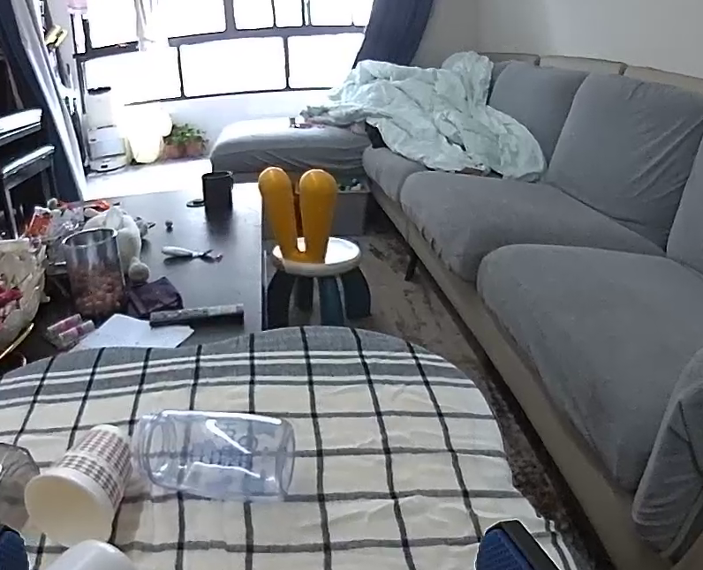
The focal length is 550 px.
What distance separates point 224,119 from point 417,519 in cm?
469.0

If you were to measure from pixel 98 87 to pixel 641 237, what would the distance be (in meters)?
4.469

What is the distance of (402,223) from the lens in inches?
80.39

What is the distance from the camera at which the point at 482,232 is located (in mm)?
1342

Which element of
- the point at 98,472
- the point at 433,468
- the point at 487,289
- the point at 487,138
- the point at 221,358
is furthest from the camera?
the point at 487,138

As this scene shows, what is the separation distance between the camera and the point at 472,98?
8.157 ft

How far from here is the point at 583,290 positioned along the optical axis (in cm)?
99.6

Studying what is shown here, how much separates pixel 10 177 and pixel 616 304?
2.719m

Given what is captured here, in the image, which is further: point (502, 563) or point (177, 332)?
point (177, 332)

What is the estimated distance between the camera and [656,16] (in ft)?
5.344

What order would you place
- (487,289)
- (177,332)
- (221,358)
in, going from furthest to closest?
(487,289) → (177,332) → (221,358)

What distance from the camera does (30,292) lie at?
749 millimetres

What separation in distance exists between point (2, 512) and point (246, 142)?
240.3cm

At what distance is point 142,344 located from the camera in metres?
0.792

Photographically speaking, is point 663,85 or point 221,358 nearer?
point 221,358

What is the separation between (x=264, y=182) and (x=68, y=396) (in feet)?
3.308

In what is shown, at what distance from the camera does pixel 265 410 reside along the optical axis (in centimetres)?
51.5

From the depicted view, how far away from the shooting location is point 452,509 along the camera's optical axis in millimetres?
405

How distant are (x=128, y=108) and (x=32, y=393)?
178.10 inches

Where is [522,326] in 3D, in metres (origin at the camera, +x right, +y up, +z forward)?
(0.333, -0.070, 1.023)

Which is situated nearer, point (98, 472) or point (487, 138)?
point (98, 472)

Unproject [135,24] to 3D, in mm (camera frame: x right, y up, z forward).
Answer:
(-1679, 2275, 3969)

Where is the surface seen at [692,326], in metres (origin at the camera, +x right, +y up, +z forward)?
(0.652, -0.049, 0.885)
